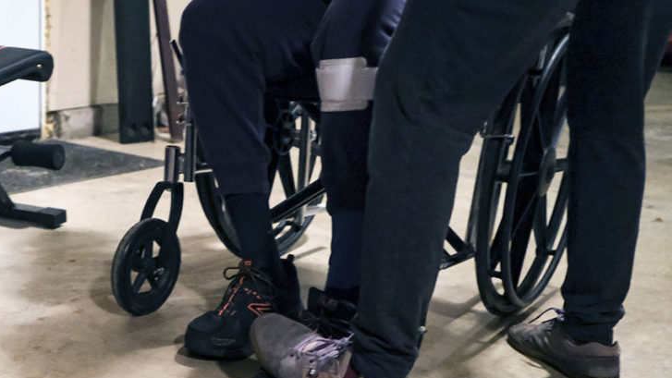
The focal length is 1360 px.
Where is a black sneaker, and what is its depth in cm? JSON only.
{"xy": [324, 325], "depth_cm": 239.4}
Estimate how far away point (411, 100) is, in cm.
202.4
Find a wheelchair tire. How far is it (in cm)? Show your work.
Pixel: (522, 189)
Opposite edges: (503, 314), (559, 30)
Apparent span = √((559 − 503)² + (314 − 30)²) = 289 px
Real span ≈ 56.3 cm
Distance from the camera = focal length × real span ÷ apparent span = 1360 × 56.3 ÷ 289 = 264.9 cm
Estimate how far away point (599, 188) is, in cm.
237.7
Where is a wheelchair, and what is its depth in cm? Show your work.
Pixel: (296, 197)
Opposite edges: (122, 238), (565, 170)
Apparent span = √((565 − 122)² + (238 − 170)²) = 448 px
Real span ≈ 89.2 cm
Distance from the camera = focal length × real span ÷ apparent span = 1360 × 89.2 ÷ 448 = 270.8 cm
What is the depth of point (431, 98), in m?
2.016
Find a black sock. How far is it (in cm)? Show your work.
Pixel: (253, 230)
Opposite edges: (240, 194), (273, 276)
Apparent span = √((273 − 240)² + (276 − 194)²) = 88 px
Real span ≈ 16.3 cm
Distance from the camera = focal length × real span ÷ apparent span = 1360 × 16.3 ÷ 88 = 251.9 cm
